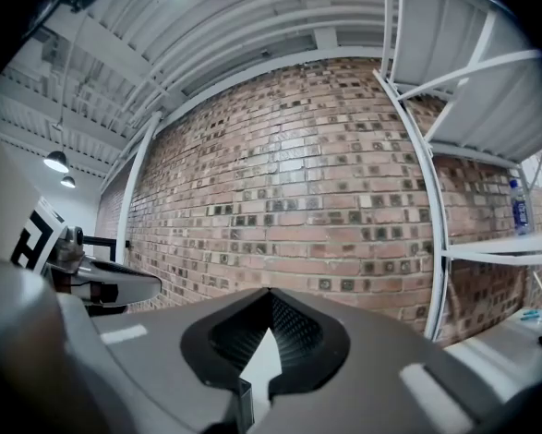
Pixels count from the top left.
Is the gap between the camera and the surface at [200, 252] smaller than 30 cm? No.
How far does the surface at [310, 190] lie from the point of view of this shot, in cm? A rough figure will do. About 55 cm.
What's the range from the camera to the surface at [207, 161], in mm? About 820 mm.
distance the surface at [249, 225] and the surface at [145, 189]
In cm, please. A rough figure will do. About 135 cm.
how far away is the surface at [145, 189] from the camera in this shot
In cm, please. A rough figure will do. About 114 cm.
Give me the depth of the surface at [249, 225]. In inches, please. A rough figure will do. About 24 in.
